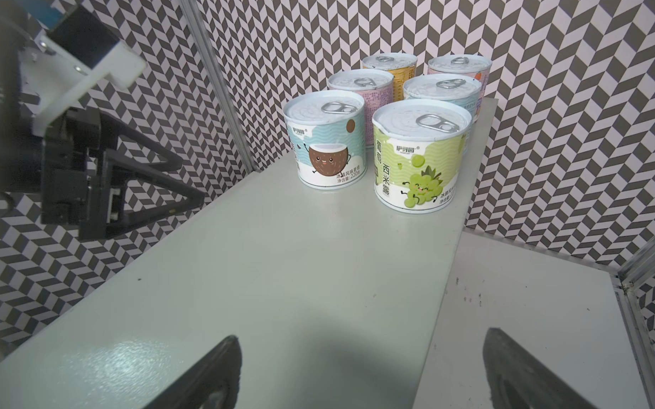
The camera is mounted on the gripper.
Prompt: Along the viewing direction, how far away is the green grape can at [419, 160]? In centimetres, please. No need to be exact.
Response: 17 cm.

Prompt: Can you estimate how far point [211, 145] is from the light blue coconut can at [329, 145]? In centimetres, please. No need to be exact.
Response: 75 cm.

Prompt: In this picture, how far from the camera is the light blue coconut can at [329, 145]? In centimetres, please. No need to be exact.
Response: 21 cm.

